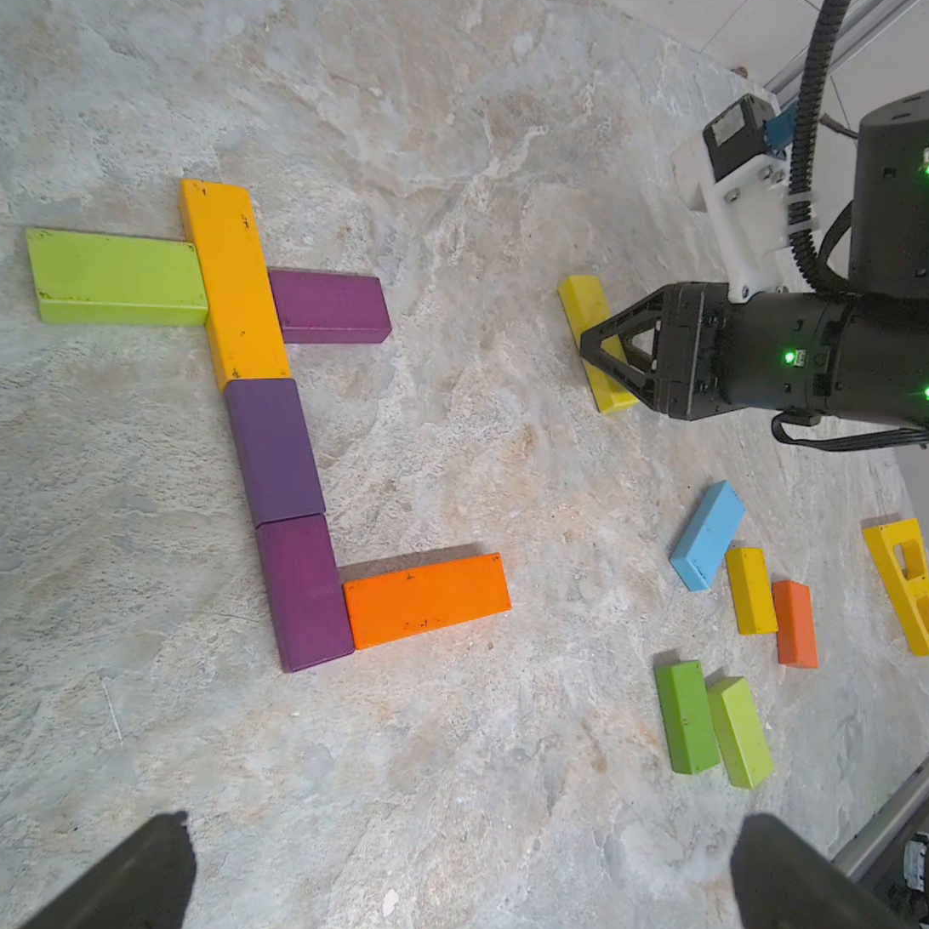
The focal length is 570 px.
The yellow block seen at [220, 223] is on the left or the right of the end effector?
That's left.
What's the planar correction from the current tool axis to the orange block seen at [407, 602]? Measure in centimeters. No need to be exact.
The in-plane displacement from the gripper axis to the orange block seen at [407, 602] amounts to 3 cm left and 7 cm down.
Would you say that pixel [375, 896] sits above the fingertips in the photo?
No.
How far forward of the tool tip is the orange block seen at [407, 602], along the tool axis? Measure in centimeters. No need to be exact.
Roughly 15 cm ahead of the tips.
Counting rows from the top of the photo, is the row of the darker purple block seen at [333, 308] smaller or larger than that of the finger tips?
The row number is smaller for the darker purple block seen at [333, 308].
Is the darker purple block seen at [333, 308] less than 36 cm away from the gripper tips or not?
yes
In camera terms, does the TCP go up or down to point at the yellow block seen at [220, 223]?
Up from the camera's view.
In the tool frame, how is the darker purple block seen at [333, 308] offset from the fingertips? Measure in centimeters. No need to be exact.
The gripper should go 6 cm left, 4 cm up and 23 cm forward.
